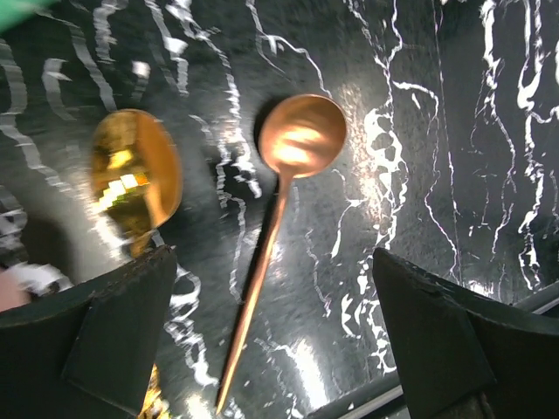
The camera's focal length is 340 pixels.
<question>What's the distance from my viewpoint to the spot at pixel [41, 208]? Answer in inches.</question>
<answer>The spot at pixel [41, 208] sits 6.7 in from the camera.</answer>
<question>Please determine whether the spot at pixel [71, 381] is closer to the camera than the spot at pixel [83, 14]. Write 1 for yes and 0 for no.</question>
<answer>1</answer>
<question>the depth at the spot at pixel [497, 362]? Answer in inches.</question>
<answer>Along the camera's viewing axis, the spot at pixel [497, 362] is 2.7 in out.</answer>
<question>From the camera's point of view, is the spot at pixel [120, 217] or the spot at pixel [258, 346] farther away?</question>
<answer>Checking the spot at pixel [258, 346] against the spot at pixel [120, 217], the farther from the camera turns out to be the spot at pixel [258, 346].</answer>
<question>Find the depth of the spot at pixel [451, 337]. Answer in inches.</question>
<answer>Measured from the camera, the spot at pixel [451, 337] is 3.4 in away.</answer>
